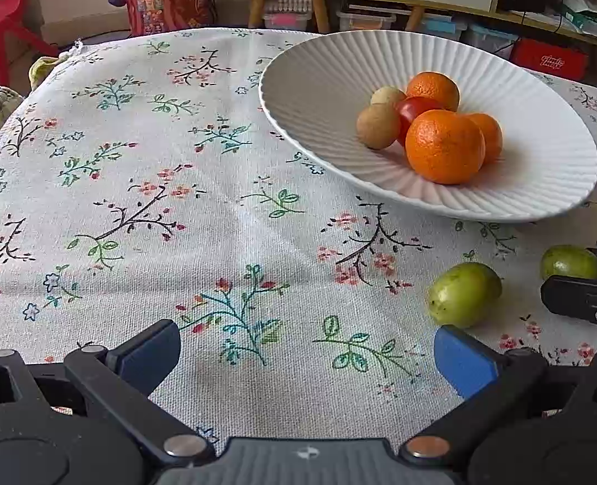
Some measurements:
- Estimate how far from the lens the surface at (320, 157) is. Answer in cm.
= 17
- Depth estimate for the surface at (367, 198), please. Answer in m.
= 0.21
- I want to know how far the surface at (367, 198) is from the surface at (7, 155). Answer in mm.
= 236
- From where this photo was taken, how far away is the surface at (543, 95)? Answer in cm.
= 24
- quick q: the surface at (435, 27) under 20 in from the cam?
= no
